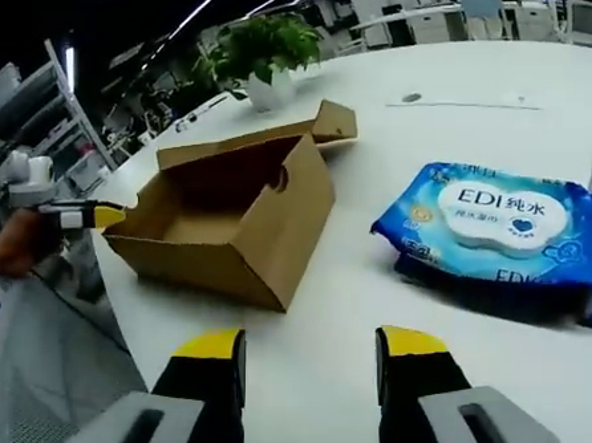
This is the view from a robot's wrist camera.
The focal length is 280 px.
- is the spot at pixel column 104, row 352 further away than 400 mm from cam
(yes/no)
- no
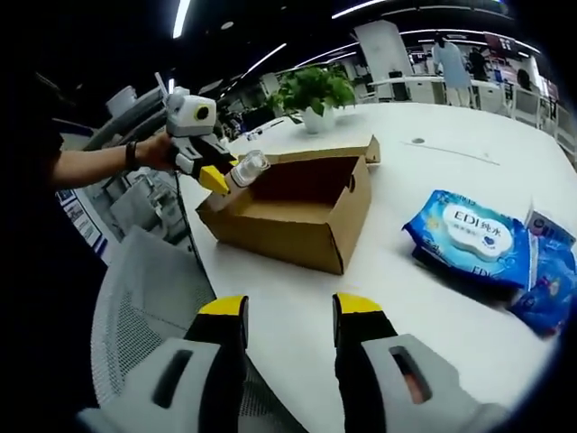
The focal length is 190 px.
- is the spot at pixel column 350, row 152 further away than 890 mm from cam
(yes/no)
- no
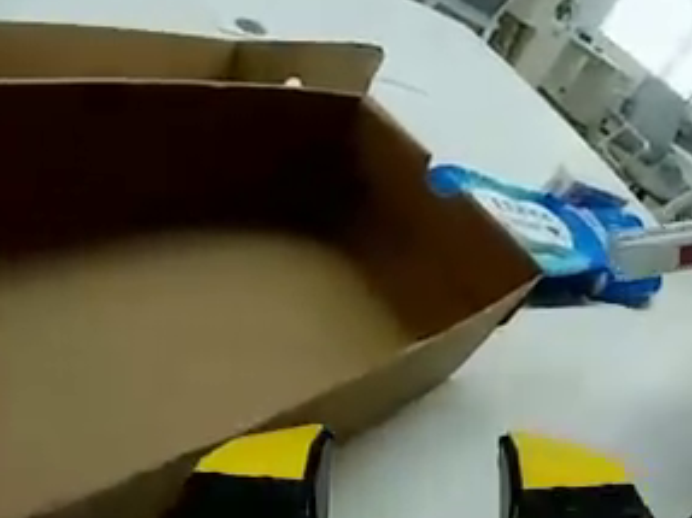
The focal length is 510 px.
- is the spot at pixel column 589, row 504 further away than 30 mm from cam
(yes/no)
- yes
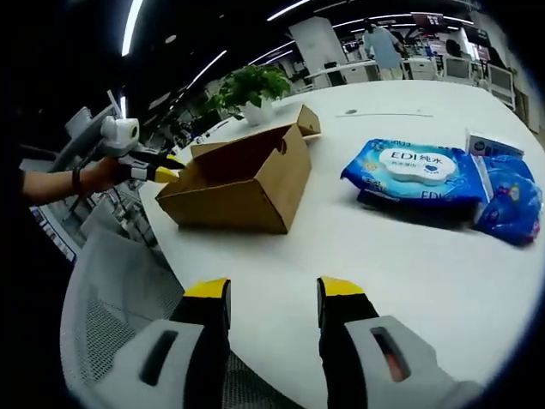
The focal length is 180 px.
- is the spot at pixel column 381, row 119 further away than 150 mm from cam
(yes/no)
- yes
